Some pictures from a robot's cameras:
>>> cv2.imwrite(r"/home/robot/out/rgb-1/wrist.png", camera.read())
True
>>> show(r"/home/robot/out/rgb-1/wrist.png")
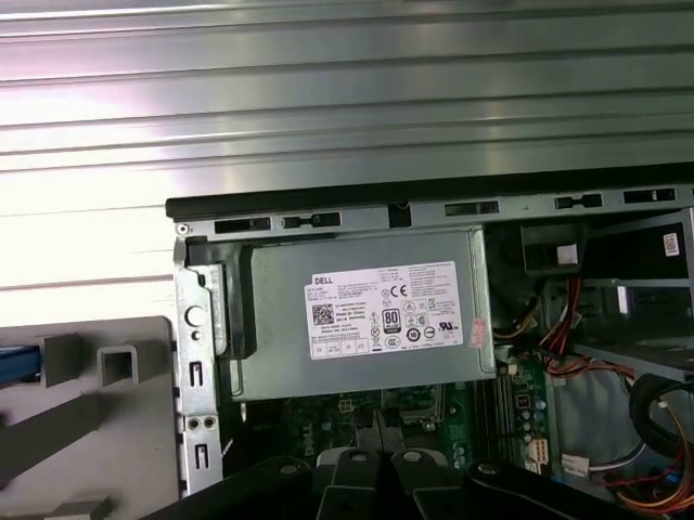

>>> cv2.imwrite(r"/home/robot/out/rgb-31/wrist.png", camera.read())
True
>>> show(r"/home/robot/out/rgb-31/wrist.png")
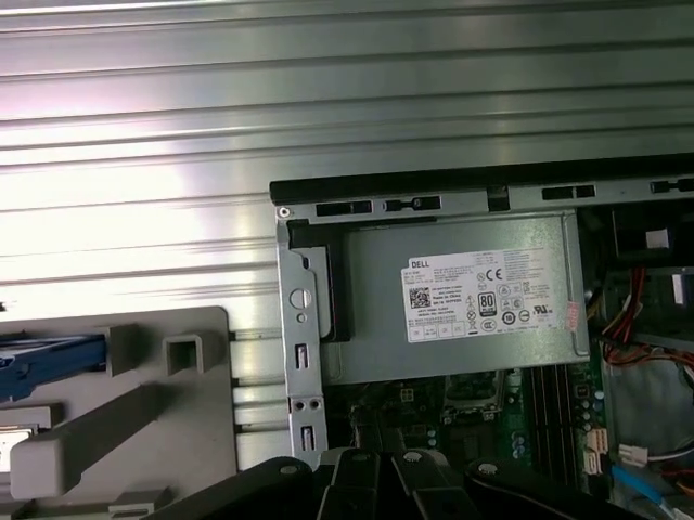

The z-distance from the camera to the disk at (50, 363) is 26.0 cm.
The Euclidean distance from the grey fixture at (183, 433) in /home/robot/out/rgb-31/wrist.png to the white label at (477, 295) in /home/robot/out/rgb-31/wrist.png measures 27.7 cm.
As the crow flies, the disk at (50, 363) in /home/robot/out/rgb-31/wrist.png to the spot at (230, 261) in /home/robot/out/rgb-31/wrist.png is 15.1 cm.
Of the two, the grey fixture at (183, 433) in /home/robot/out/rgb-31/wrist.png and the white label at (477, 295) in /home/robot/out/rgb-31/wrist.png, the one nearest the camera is the white label.
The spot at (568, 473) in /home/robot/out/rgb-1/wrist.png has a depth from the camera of 36.0 cm.
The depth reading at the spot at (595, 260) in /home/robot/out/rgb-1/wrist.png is 30.3 cm.
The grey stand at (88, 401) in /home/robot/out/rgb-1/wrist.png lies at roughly 34.6 cm from the camera.
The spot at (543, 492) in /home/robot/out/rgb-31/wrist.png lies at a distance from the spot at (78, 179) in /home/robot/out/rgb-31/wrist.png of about 41.2 cm.
